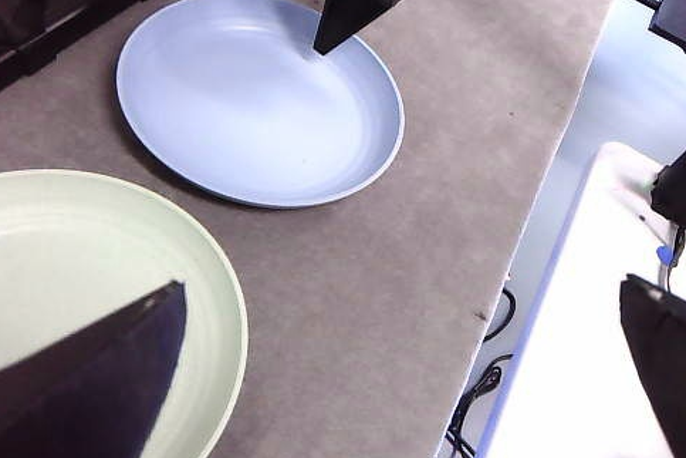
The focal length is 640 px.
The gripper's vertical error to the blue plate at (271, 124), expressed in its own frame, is 6 cm down.
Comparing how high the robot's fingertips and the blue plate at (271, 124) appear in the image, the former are lower.
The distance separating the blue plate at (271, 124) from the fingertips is 35 cm.
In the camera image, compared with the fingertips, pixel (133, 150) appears higher.
